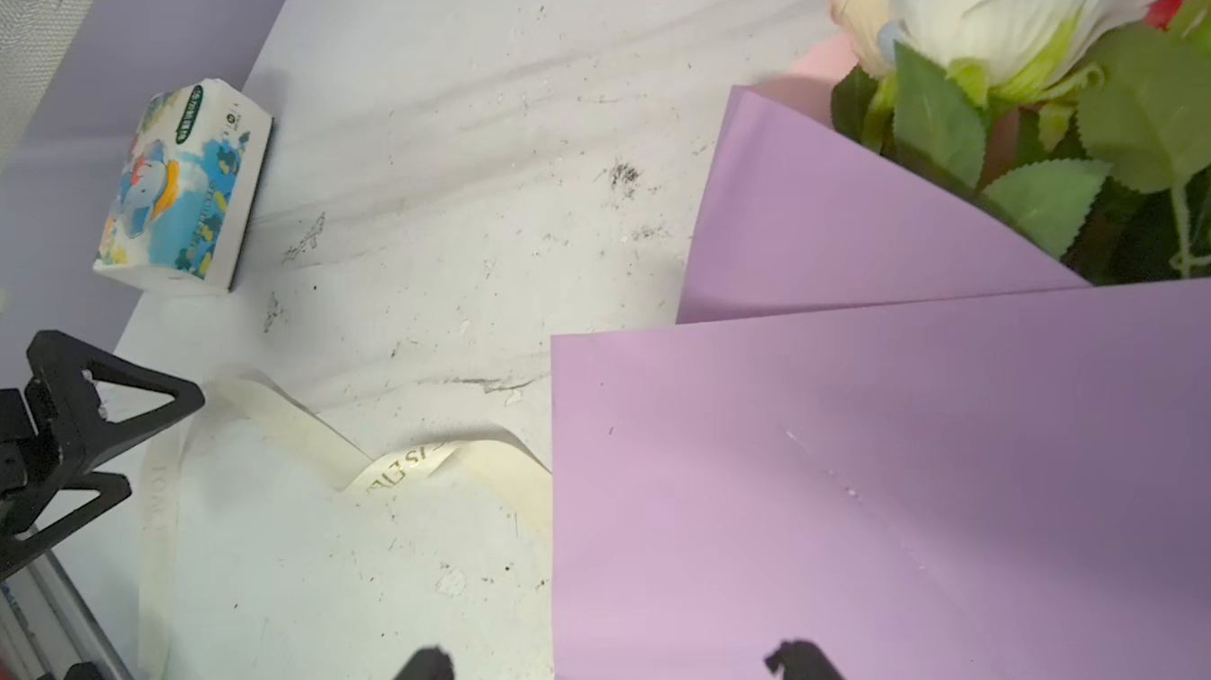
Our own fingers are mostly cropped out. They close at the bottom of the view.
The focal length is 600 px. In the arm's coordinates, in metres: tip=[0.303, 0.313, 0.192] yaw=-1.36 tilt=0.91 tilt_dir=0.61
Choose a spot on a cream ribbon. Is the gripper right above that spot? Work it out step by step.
Cream ribbon: pixel (410, 462)
Going straight down, the gripper lands at: (765, 616)
Gap right in the image ≈ -0.202 m
Gap up in the image ≈ 0.067 m
Image right, in the arm's axes = (cos(yaw), sin(yaw)) = (cos(-1.36), sin(-1.36)) = (0.209, -0.978)
Image up, in the arm's axes = (-sin(yaw), cos(yaw)) = (0.978, 0.209)
Move = gap right × image right + gap up × image up = -0.202 × (0.209, -0.978) + 0.067 × (0.978, 0.209) = (0.023, 0.212) m
New position = tip + move = (0.303, 0.313) + (0.023, 0.212) = (0.326, 0.525) m
Length of the move = √(0.023² + 0.212²) = 0.213 m
Lined up (within 0.02 m)? 0.213 ≥ 0.02, so no
